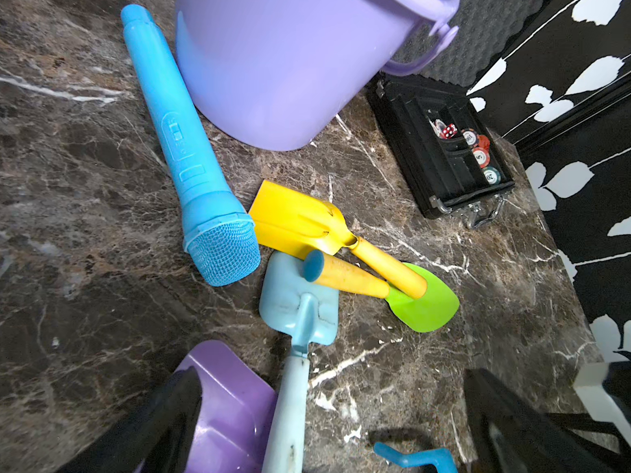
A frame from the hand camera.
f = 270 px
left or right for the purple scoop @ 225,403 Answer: left
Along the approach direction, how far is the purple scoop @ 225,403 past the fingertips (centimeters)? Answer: approx. 4.5 cm
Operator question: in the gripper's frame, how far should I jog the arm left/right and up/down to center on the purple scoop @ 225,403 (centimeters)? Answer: left by 6.6 cm, down by 8.4 cm
